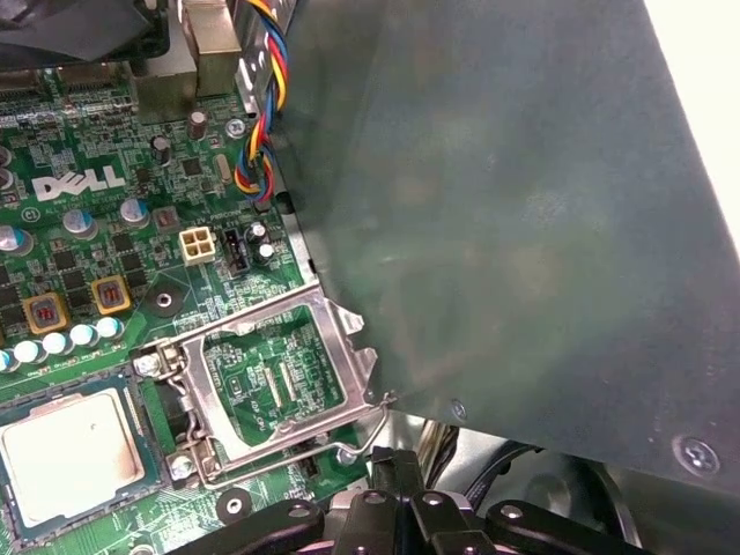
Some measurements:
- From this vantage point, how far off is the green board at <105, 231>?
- roughly 155 mm
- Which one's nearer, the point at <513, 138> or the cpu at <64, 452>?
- the point at <513, 138>
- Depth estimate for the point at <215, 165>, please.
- roughly 172 mm
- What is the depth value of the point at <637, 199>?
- roughly 61 mm
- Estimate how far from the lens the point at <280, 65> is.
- roughly 107 mm
